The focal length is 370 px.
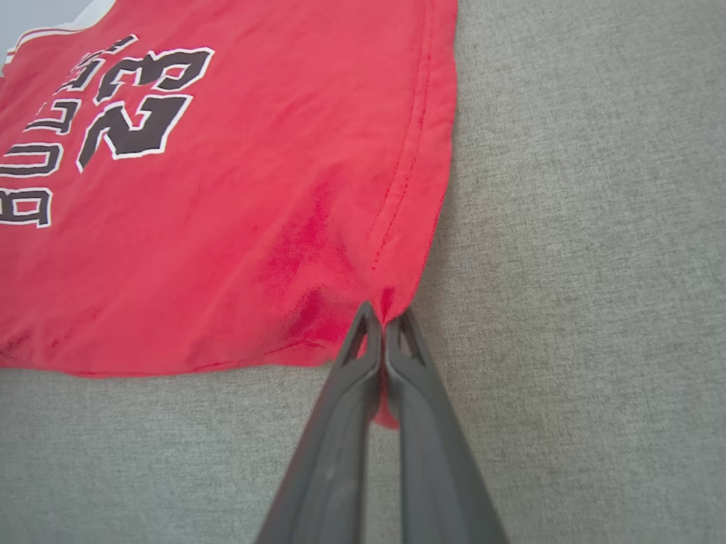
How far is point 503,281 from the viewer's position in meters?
0.129

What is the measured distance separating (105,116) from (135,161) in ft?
0.183

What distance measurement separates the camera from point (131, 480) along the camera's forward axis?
0.488ft

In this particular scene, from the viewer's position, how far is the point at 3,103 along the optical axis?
0.975 ft

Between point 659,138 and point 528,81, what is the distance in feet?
0.190

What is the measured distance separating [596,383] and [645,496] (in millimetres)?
35

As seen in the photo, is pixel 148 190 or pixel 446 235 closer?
pixel 446 235

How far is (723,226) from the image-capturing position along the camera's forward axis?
0.363 ft

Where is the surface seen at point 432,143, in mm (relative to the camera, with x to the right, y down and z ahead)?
(29, -52, 154)

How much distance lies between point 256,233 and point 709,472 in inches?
7.02

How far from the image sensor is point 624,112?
0.138 meters

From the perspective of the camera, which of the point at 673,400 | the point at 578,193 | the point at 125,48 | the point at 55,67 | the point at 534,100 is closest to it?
the point at 673,400

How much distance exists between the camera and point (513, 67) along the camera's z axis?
0.535 feet

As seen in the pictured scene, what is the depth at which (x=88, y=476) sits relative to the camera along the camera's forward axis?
0.509ft

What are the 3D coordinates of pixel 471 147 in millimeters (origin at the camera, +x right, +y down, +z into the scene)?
(45, -51, 153)

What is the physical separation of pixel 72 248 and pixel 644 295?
25.6 cm

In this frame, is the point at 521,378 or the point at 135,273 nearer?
the point at 521,378

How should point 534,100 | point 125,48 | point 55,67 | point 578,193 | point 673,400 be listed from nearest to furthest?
point 673,400 < point 578,193 < point 534,100 < point 125,48 < point 55,67

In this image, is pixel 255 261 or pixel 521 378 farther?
pixel 255 261

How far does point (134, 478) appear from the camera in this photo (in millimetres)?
148

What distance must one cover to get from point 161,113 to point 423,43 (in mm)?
144

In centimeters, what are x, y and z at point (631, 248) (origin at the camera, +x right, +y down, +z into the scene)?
(9.1, -0.9, 11.8)

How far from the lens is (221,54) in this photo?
22.6cm
